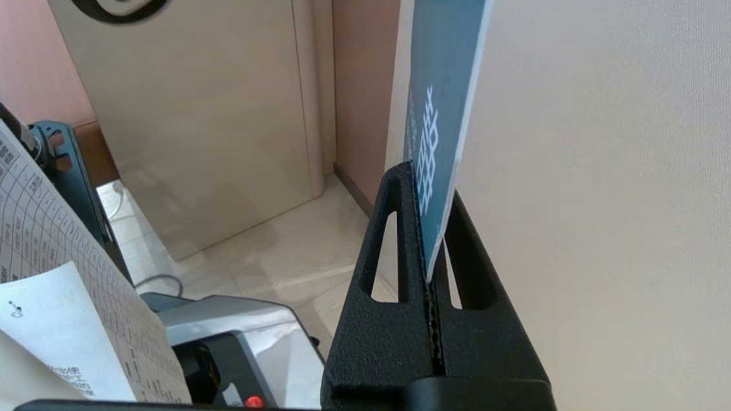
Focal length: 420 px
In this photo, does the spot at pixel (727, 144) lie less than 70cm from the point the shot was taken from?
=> Yes.
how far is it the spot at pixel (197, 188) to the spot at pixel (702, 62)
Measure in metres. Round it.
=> Around 0.88m, point to point.
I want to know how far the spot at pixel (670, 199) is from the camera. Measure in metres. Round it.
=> About 0.35m from the camera.
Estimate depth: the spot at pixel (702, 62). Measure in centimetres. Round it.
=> Approximately 28cm.
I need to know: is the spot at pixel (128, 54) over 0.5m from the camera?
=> Yes.
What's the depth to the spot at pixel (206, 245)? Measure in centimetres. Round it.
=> Approximately 106cm.
